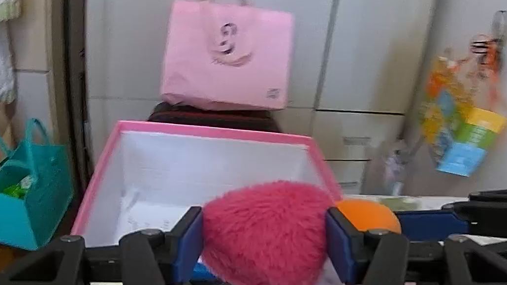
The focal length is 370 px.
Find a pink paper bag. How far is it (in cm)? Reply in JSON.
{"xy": [227, 57], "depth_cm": 89.9}
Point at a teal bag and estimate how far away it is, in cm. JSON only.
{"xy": [22, 219], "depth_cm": 77.8}
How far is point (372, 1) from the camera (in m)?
1.01
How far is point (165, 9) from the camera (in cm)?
93.1
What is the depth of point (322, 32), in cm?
103.5
